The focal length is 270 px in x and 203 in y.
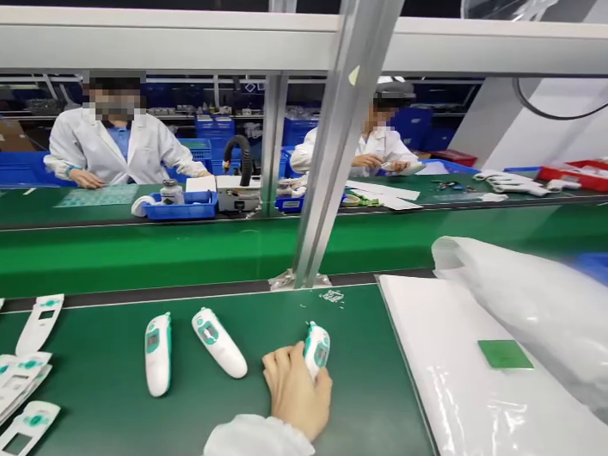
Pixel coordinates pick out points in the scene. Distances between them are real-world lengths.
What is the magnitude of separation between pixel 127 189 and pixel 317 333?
3.220 ft

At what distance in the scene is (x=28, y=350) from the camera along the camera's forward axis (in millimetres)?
328

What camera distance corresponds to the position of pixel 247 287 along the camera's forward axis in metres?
0.543

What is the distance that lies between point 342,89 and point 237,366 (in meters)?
0.458

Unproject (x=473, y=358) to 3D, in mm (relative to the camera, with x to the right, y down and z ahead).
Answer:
(244, 259, 447)

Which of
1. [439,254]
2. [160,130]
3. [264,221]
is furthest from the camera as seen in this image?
[160,130]

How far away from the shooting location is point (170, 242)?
91.6 cm

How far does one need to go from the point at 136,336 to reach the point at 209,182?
27.96 inches

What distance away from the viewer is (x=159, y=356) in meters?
0.337

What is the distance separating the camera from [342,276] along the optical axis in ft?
1.905

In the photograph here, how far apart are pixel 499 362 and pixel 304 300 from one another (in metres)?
0.293

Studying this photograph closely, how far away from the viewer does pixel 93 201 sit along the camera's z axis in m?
0.828

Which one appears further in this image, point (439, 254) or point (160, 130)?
point (160, 130)

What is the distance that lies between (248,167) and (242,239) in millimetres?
318

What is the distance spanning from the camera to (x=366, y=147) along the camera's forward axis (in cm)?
132.5

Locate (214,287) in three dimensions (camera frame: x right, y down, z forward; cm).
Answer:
(-19.2, 17.2, 54.9)

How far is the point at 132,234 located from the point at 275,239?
0.533m

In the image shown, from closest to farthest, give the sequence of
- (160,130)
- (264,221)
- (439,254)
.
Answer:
1. (439,254)
2. (264,221)
3. (160,130)

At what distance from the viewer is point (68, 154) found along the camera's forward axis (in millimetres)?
982

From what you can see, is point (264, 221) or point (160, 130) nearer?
point (264, 221)

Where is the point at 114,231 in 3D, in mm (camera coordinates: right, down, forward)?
(-696, 15, 884)

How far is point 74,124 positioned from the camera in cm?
89.1
